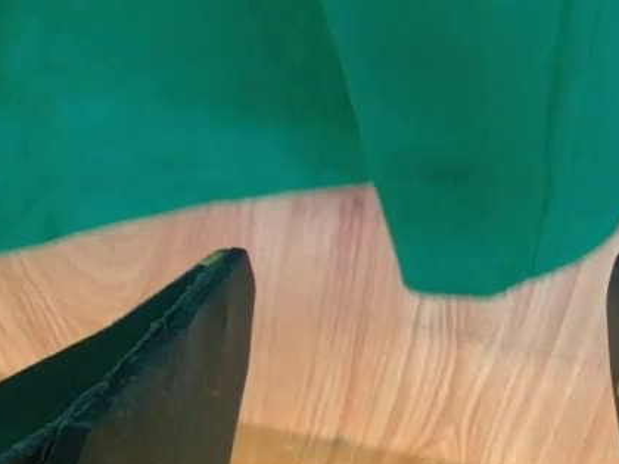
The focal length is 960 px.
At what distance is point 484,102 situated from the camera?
0.180 metres

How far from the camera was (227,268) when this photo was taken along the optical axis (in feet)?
0.456

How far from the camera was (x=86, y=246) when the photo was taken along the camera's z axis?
0.227m

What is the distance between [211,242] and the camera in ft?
0.719

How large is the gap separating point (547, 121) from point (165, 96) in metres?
0.075

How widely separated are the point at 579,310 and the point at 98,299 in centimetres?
11.4

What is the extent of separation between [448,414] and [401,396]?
0.51 inches

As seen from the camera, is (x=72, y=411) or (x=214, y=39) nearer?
(x=72, y=411)

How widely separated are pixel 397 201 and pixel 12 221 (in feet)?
0.270

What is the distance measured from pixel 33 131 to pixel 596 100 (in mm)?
112

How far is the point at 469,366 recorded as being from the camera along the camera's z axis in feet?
0.754

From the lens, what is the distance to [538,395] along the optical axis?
0.761ft

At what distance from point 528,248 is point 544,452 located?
0.234ft

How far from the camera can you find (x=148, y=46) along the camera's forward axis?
0.185m

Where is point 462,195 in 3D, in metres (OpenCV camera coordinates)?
(0.032, -0.008, 0.194)

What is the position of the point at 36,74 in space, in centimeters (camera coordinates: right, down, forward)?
(-5.2, -3.1, 19.2)

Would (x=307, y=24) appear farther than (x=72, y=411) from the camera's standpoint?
Yes

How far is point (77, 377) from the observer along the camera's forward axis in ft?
0.324

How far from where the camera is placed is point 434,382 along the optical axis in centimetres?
23.6

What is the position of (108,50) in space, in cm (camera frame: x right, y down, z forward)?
(-3.8, -3.5, 18.6)
